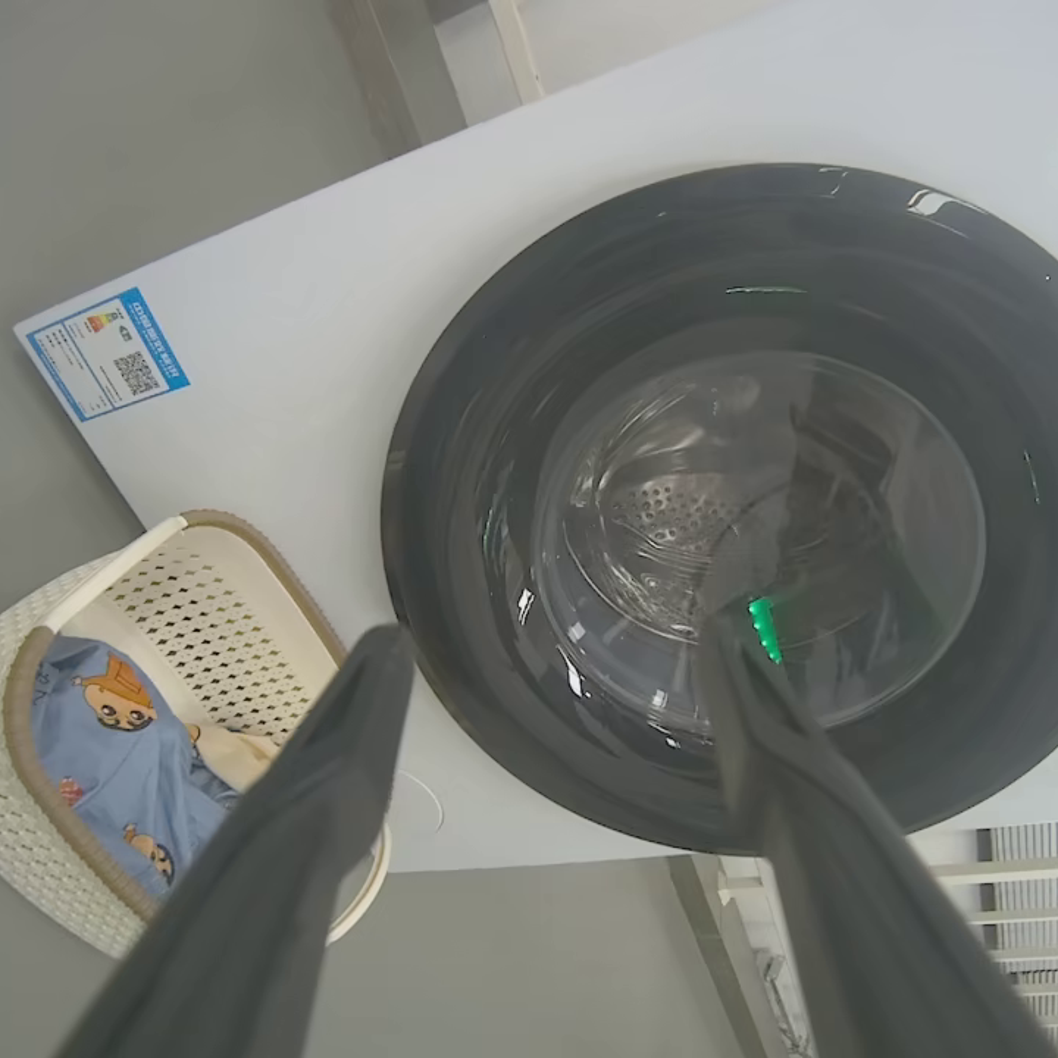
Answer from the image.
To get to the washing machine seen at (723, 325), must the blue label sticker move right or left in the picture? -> Right.
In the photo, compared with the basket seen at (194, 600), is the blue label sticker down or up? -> Up.
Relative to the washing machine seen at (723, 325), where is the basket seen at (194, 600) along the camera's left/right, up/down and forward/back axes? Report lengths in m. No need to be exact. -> 0.35 m to the left, 0.16 m down, 0.12 m forward.
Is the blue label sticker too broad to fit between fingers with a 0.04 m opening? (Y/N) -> Y.
